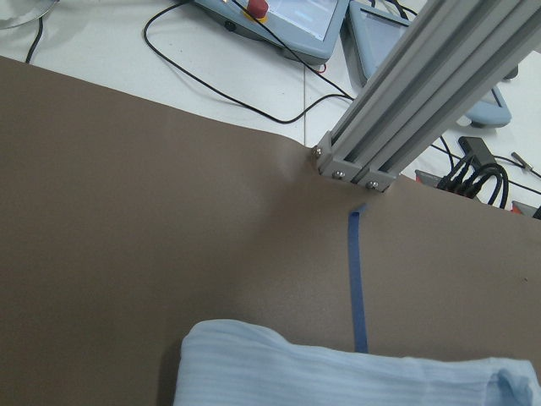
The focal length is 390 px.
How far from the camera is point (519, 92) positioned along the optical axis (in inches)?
31.20

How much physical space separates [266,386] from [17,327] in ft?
0.434

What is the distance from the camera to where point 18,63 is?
0.916 ft

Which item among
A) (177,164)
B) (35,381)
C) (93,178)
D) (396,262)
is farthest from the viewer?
(396,262)

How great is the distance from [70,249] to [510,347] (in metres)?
0.330

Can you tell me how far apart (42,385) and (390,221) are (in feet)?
0.872

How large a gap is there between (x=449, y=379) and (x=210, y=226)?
188 millimetres

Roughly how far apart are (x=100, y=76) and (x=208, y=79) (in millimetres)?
128

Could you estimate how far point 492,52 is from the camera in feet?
0.754

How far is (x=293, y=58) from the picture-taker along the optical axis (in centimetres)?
58.4

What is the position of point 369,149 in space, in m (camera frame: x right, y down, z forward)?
(0.076, -0.043, 0.302)

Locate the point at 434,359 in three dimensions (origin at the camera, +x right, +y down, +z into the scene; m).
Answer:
(0.117, 0.110, 0.280)

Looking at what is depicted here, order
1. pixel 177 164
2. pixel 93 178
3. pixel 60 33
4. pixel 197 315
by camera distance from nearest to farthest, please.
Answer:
pixel 197 315 < pixel 93 178 < pixel 177 164 < pixel 60 33

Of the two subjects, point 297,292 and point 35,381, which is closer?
point 35,381

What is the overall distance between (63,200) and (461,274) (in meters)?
0.307

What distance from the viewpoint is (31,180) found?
23.8cm

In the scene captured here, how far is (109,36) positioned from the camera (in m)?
0.473

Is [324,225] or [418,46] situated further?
[324,225]

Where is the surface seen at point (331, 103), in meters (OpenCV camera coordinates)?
(0.088, -0.146, 0.566)

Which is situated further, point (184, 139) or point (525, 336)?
point (525, 336)

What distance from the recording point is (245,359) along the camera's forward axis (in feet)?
0.708

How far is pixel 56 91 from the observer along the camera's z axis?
27.9cm

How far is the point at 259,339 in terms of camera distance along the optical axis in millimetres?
221
